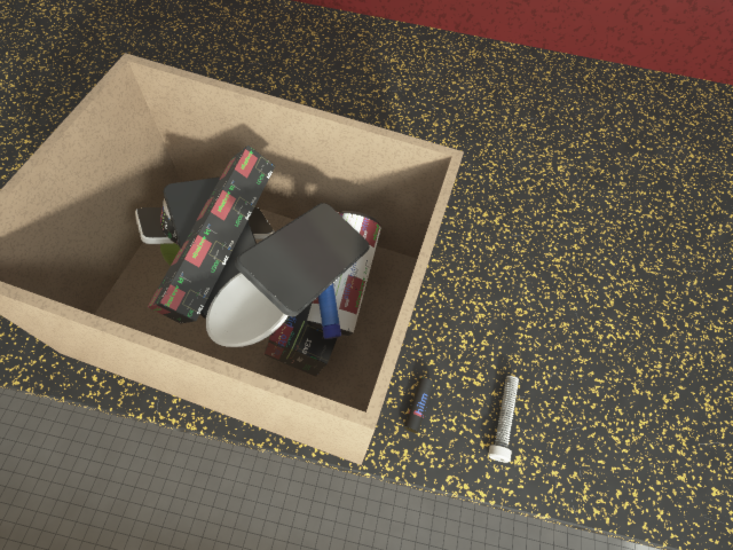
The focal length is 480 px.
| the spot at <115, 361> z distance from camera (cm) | 50.6 |
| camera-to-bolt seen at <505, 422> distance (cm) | 57.2 |
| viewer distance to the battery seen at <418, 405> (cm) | 57.7 |
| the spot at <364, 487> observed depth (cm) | 114.2 |
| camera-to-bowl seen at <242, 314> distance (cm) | 47.7 |
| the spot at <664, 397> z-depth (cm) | 61.8 |
